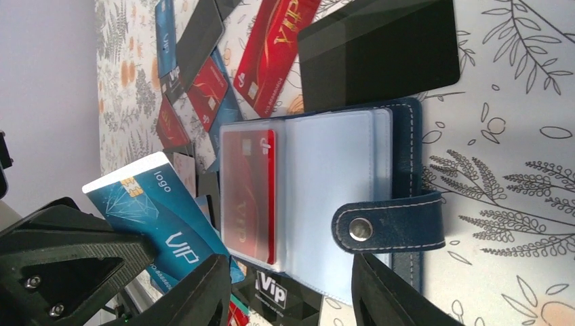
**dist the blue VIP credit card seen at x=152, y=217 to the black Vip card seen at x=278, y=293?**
My estimate is 10.2 cm.

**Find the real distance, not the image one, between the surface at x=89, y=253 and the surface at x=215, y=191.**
Best guess: 11.5 cm.

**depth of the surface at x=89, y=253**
Somewhere near 15.4 cm.

